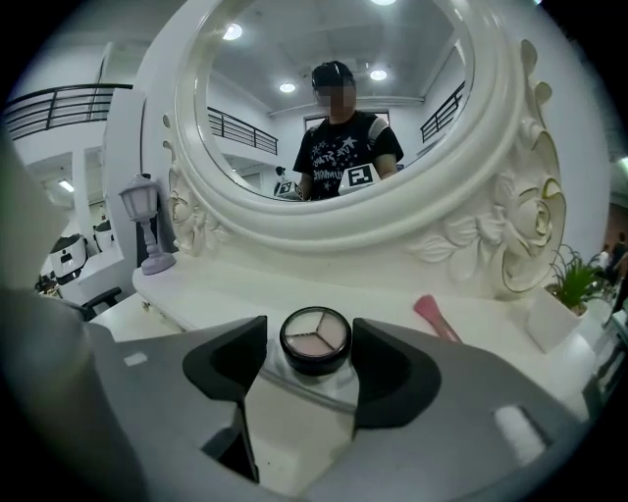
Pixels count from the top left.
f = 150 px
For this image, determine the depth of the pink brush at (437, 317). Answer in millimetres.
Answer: Its depth is about 96 mm.
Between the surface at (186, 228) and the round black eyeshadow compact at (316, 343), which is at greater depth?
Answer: The surface at (186, 228).
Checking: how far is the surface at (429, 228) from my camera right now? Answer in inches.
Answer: 4.4 in from the camera.
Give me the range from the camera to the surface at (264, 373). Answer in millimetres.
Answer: About 82 mm from the camera.
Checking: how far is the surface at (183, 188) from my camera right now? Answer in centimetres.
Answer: About 22.1 cm from the camera.
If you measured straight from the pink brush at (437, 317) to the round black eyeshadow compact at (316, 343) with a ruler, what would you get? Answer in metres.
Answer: I'd say 0.103 m.
